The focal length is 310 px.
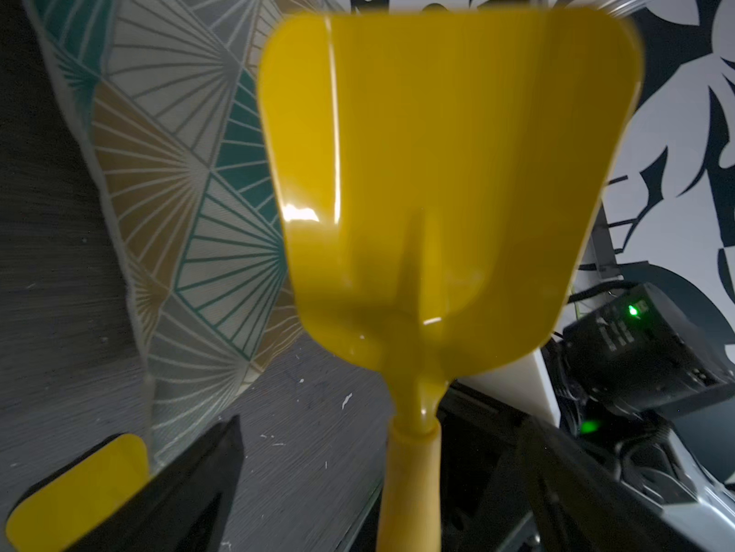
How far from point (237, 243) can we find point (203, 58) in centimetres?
11.3

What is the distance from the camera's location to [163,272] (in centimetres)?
19.1

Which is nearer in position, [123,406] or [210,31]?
[210,31]

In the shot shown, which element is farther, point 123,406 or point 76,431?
point 123,406

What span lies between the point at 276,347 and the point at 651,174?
2.528 ft

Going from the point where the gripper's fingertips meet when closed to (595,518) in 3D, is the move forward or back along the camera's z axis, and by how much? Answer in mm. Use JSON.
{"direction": "back", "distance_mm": 29}

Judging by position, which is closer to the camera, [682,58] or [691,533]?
[691,533]

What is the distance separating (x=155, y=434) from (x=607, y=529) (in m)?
0.216

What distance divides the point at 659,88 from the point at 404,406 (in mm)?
839

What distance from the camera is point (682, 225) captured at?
583mm

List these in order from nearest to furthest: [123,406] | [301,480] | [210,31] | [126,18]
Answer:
[126,18] < [210,31] < [123,406] < [301,480]

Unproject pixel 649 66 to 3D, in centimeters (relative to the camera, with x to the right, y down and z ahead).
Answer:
(56.1, -38.9, 58.7)

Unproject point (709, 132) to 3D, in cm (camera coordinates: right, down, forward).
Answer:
(64.2, -25.2, 55.5)

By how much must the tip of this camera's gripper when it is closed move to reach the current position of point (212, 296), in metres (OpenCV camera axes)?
(-0.100, -0.036, 0.102)

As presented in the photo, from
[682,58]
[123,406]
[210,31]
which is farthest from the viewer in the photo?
[682,58]

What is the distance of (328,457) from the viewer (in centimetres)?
44.1

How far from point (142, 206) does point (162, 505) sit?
174mm

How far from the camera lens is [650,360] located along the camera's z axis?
151mm

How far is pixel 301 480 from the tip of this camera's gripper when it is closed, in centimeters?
35.7

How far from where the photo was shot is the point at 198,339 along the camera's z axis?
7.60 inches

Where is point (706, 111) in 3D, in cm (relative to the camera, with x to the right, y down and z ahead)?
(63.8, -29.0, 55.5)

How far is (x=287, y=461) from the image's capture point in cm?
37.4

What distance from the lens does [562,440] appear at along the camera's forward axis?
0.267 ft

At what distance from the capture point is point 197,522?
8.3 cm

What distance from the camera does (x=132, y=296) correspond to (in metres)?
0.196

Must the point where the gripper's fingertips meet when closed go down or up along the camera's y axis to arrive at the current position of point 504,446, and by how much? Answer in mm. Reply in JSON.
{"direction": "down", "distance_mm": 20}

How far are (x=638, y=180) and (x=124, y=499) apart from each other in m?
0.882
